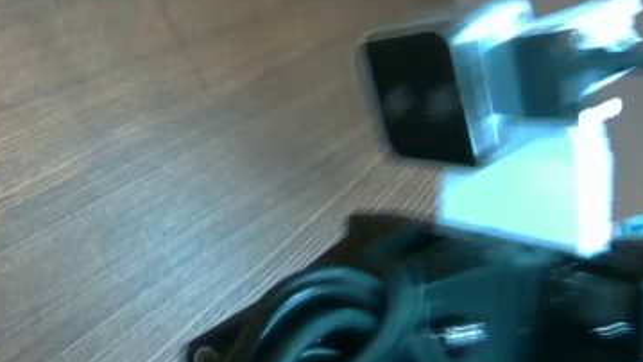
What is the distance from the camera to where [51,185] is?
32.3 cm

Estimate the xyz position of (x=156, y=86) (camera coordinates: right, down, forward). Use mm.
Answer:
(-117, -67, 402)

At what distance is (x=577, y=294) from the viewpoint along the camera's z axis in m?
0.150

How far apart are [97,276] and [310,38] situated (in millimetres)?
317

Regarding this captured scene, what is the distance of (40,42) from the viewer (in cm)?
34.8

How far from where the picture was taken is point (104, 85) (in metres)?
0.372

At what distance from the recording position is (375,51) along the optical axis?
174mm

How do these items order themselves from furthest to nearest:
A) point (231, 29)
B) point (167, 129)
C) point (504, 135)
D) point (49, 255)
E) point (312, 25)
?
1. point (312, 25)
2. point (231, 29)
3. point (167, 129)
4. point (49, 255)
5. point (504, 135)

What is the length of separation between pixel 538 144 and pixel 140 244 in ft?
0.859

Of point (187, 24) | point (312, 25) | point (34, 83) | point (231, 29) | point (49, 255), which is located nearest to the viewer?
point (49, 255)

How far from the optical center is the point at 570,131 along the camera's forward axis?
0.516ft

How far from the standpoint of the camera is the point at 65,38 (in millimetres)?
362

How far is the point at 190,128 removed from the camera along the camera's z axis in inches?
16.26

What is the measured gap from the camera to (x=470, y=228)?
17.6cm

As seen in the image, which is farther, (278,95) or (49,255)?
(278,95)

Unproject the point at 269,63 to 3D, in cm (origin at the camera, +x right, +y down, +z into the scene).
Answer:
(-4.6, -10.0, 49.8)

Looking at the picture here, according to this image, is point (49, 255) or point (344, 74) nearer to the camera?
point (49, 255)

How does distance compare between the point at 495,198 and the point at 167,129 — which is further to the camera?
the point at 167,129

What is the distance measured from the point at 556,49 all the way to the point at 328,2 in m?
0.463

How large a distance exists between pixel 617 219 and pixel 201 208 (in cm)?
66.0

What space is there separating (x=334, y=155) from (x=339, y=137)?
22 millimetres

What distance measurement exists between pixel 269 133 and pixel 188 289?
0.155 meters

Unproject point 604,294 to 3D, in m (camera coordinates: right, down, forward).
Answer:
(0.066, 0.027, 0.147)
